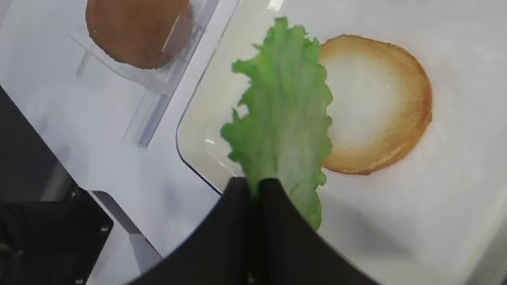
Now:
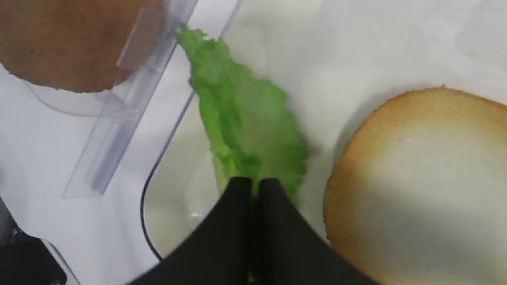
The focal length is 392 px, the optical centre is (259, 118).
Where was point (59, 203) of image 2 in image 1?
[112, 161]
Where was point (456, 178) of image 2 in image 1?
[351, 80]
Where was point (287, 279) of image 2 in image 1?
on the gripper
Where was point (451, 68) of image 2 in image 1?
[353, 30]
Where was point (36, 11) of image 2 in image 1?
[119, 12]
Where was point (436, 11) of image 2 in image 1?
[345, 1]
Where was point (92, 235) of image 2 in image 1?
[136, 178]
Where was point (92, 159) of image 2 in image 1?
[139, 124]
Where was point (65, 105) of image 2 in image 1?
[120, 92]
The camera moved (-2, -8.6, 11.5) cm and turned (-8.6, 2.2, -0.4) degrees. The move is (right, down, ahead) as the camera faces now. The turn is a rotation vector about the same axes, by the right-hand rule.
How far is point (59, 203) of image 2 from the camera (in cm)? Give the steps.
Same point in image 1: (112, 161)
Lens distortion: small
With the camera's turn undone = (112, 161) rotated by (8.6, -2.2, 0.4) degrees = (95, 101)
Parallax in y = 101 - 203 = -102 px
Pixels from centre = 101 - 118 = -17 px
Depth = (focal length * move down - pixels from centre * move ahead) / parallax = (392 * (-8.6) - (-17) * 11.5) / (-102) = (-3371.2 - (-195.5)) / (-102) = -3175.7 / (-102) = 31.1 cm
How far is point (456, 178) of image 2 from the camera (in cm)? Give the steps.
Same point in image 1: (351, 80)
Lens distortion: small
With the camera's turn undone = (351, 80) rotated by (8.6, -2.2, 0.4) degrees = (338, 20)
Parallax in y = 20 - 178 = -158 px
Pixels from centre = 20 - 118 = -98 px
Depth = (focal length * move down - pixels from centre * move ahead) / parallax = (392 * (-8.6) - (-98) * 11.5) / (-158) = (-3371.2 - (-1127)) / (-158) = -2244.2 / (-158) = 14.2 cm
